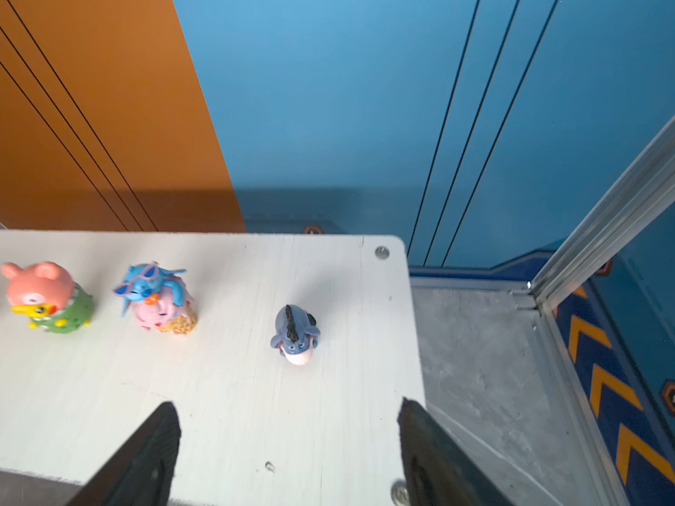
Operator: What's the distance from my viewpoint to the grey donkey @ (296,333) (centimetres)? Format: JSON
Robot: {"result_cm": 19.8}
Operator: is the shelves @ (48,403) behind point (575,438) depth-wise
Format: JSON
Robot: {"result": false}
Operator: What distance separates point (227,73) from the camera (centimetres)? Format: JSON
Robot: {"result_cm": 36.8}
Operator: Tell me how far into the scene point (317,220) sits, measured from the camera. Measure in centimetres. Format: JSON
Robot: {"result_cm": 58.4}
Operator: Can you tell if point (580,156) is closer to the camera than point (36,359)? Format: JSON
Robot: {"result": false}
